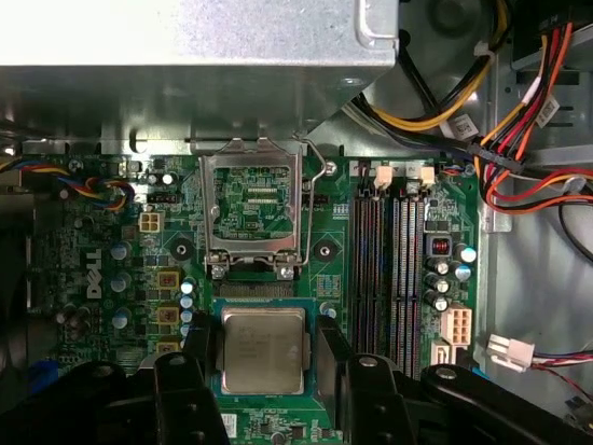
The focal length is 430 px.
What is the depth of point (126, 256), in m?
0.226
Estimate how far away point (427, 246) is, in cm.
22.1
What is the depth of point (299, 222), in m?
0.209
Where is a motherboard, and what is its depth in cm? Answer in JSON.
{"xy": [120, 284], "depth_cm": 21.9}
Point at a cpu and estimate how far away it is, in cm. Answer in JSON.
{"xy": [264, 351], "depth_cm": 15.4}
